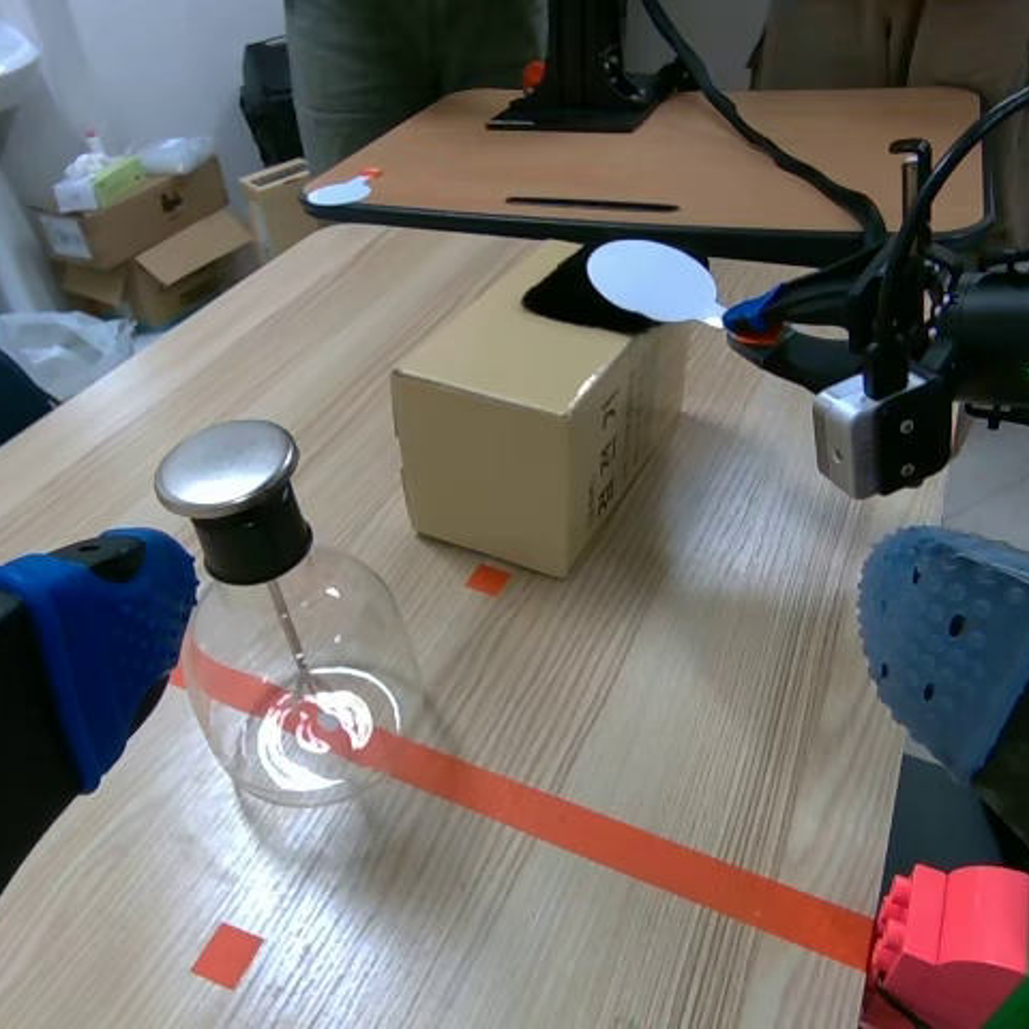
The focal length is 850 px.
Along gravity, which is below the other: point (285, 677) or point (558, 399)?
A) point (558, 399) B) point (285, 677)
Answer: B) point (285, 677)
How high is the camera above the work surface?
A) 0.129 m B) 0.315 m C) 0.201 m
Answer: B) 0.315 m
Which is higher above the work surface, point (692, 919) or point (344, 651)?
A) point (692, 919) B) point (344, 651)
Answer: B) point (344, 651)
